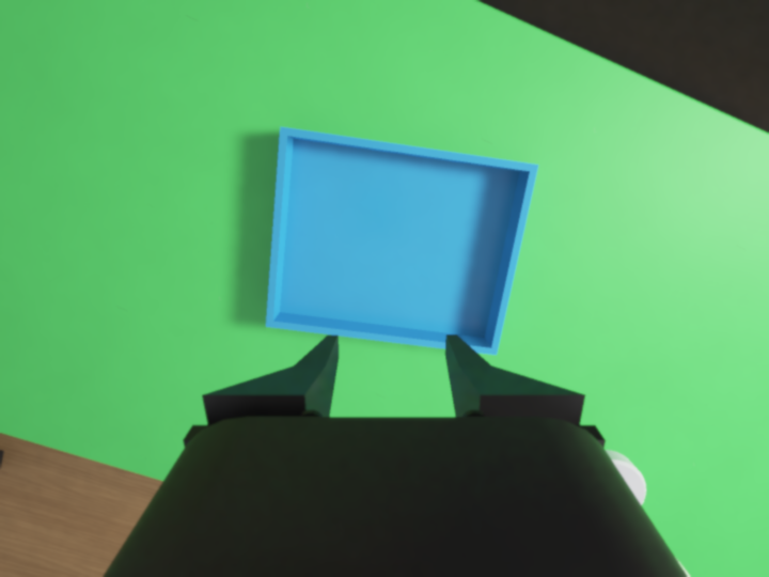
[INFO] TCP line-up move for point (324, 17): left 5.7 cm, up 15.6 cm
[INFO] sideways offset of the tray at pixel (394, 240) from fingertips: right 0.3 cm
[INFO] lateral correction for point (316, 270): left 7.1 cm
[INFO] point (153, 65) left-right offset from the fingertips: left 20.3 cm
[INFO] end effector advance needed to reach the tray: 25.6 cm
[INFO] point (324, 17) camera distance: 35.7 cm
[INFO] point (153, 65) forward separation from fingertips along the gripper's pointing direction: 26.9 cm
